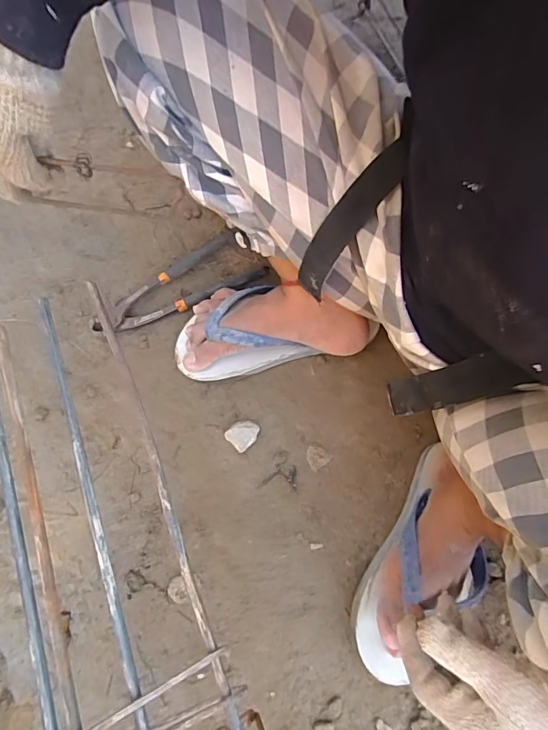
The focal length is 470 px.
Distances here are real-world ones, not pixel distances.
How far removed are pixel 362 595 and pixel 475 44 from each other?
464mm

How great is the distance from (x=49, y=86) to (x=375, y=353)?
1.381 ft

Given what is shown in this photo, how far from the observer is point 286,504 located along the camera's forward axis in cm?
52.8

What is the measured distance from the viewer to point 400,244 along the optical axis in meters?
0.342

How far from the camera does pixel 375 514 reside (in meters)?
0.533

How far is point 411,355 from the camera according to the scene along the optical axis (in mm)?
367

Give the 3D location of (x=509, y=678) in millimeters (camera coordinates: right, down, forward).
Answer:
(152, 203, 305)

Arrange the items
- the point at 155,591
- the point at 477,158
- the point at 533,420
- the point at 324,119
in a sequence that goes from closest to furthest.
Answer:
1. the point at 477,158
2. the point at 533,420
3. the point at 324,119
4. the point at 155,591

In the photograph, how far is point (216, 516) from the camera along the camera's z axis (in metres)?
0.525

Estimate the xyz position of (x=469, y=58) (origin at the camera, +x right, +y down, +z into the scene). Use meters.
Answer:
(0.076, -0.119, 0.183)

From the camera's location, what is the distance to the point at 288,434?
554 mm

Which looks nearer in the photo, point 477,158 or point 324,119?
point 477,158

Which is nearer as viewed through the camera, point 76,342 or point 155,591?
point 155,591

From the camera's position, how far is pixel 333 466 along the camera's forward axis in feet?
1.785

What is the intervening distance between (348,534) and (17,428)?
0.353 meters

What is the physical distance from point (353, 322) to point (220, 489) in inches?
9.49

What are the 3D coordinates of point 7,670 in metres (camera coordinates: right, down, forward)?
(-0.268, 0.307, 0.474)

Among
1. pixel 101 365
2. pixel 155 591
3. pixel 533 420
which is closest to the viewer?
pixel 533 420

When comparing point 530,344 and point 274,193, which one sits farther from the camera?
point 274,193

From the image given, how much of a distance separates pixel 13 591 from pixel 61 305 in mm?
332

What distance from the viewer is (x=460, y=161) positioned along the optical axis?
0.680 ft

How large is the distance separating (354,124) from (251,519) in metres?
0.400

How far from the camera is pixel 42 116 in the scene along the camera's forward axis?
1.043 ft
